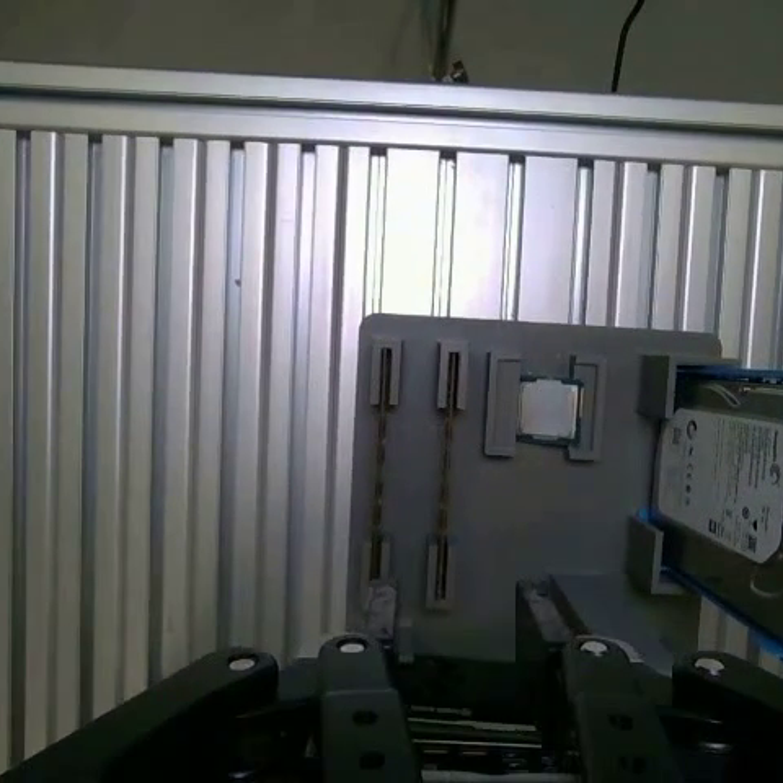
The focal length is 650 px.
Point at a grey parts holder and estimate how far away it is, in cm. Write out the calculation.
Position in the image: (532, 506)
Edge pixels: (353, 482), (648, 498)
Size in pixels = √((648 - 353)² + (498 - 482)²) = 295 px
Physical size ≈ 17.0 cm
Distance = focal length × physical size / size in pixels = 650 × 17.0 / 295 = 37.5 cm
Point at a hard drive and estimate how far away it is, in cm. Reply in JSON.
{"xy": [772, 457], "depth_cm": 25.8}
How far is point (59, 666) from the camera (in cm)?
37.9
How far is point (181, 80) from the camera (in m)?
0.356
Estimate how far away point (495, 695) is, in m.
0.312
